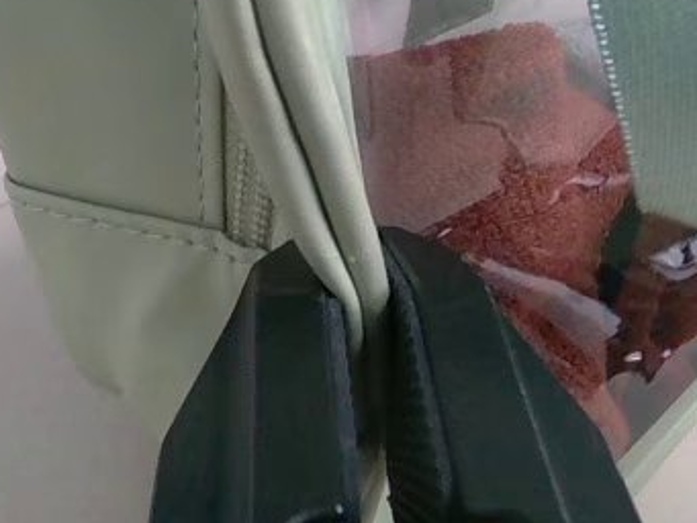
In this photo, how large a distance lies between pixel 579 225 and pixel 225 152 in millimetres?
62

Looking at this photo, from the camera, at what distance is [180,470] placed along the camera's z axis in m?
0.065

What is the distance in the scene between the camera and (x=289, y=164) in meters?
0.072

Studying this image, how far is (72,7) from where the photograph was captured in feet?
0.334

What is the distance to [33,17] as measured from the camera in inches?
4.15

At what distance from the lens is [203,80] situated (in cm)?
9.3

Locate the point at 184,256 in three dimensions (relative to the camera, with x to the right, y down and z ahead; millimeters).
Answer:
(-23, -1, 113)

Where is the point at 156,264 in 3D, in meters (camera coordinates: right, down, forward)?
(-0.028, 0.000, 0.117)

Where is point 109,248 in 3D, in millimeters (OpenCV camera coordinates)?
(-37, -2, 121)

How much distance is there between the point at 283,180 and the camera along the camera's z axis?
0.073 metres

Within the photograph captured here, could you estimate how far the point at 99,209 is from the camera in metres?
0.118

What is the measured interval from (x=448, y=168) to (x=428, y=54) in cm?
1.7

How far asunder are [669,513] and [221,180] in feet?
0.380

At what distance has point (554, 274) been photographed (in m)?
0.135

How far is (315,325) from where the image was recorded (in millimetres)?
71

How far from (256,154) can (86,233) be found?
5.9 cm

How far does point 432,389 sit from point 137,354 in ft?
0.248
